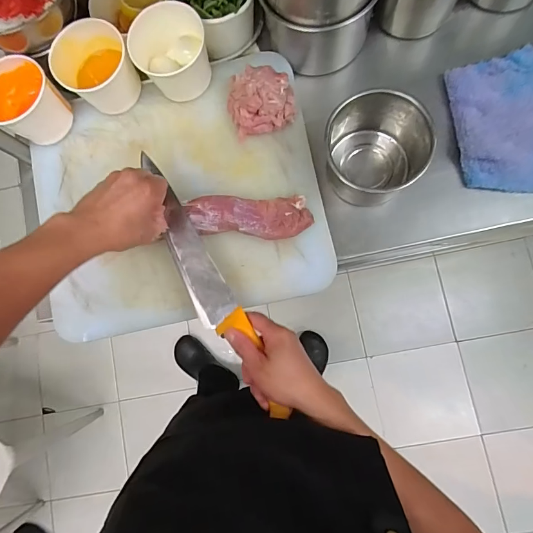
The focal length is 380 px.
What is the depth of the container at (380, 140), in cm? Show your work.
Edges: (378, 88), (378, 205)
Real size ≈ 14.8 cm
Apparent size = 205 − 88 = 117 px
Depth = focal length × real size / apparent size = 380 × 14.8 / 117 = 48.1 cm
